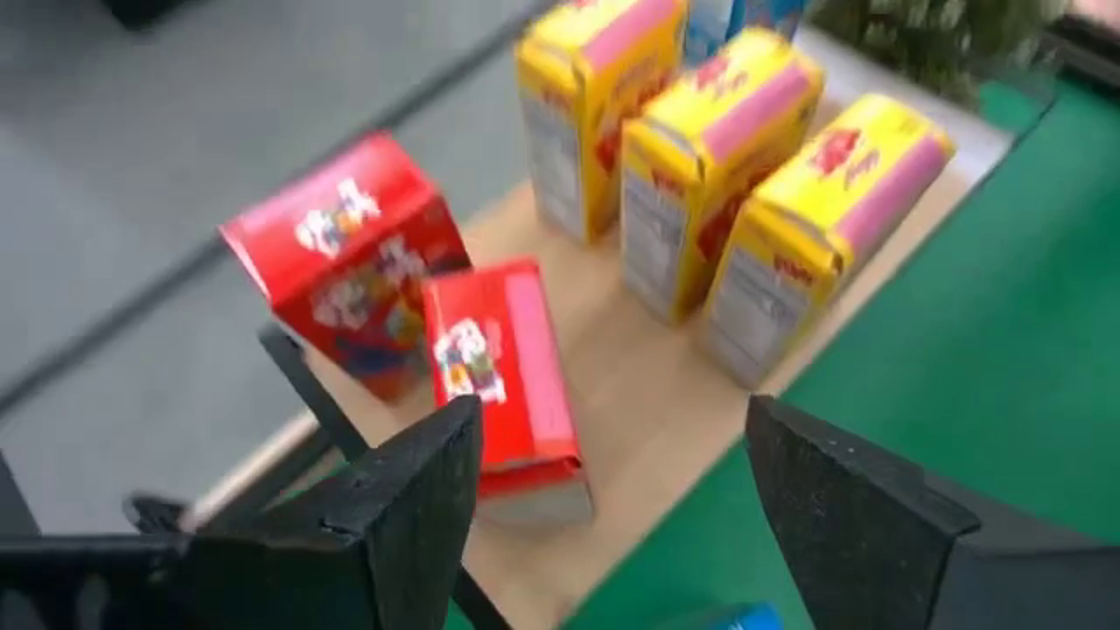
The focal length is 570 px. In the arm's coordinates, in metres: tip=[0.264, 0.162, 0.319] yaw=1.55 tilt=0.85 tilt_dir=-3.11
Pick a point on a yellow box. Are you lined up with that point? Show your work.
Yellow box: at (823, 212)
Spot straight below the gripper: (610, 543)
Error right in the image ~ 0.070 m
Error up in the image ~ 0.082 m
Image right, in the arm's axes = (cos(yaw), sin(yaw)) = (cos(1.55), sin(1.55)) = (0.021, 1.000)
Image up, in the arm's axes = (-sin(yaw), cos(yaw)) = (-1.000, 0.021)
Move = error right * image right + error up * image up = 0.070 * (0.021, 1.000) + 0.082 * (-1.000, 0.021) = (-0.081, 0.072) m
Goal = tip + move = (0.264, 0.162) + (-0.081, 0.072) = (0.183, 0.234) m
Distance to move = sqrt((-0.081)**2 + 0.072**2) = 0.108 m
Lined up (within 0.02 m)? 0.108 >= 0.02, so no
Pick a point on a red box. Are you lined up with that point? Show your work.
Red box: at (340, 244)
Spot straight below the gripper: (610, 543)
Error right in the image ~ -0.092 m
Error up in the image ~ 0.082 m
Image right, in the arm's axes = (cos(yaw), sin(yaw)) = (cos(1.55), sin(1.55)) = (0.021, 1.000)
Image up, in the arm's axes = (-sin(yaw), cos(yaw)) = (-1.000, 0.021)
Move = error right * image right + error up * image up = -0.092 * (0.021, 1.000) + 0.082 * (-1.000, 0.021) = (-0.084, -0.090) m
Goal = tip + move = (0.264, 0.162) + (-0.084, -0.090) = (0.180, 0.072) m
Distance to move = sqrt((-0.084)**2 + (-0.090)**2) = 0.123 m
Lined up (within 0.02 m)? 0.123 >= 0.02, so no
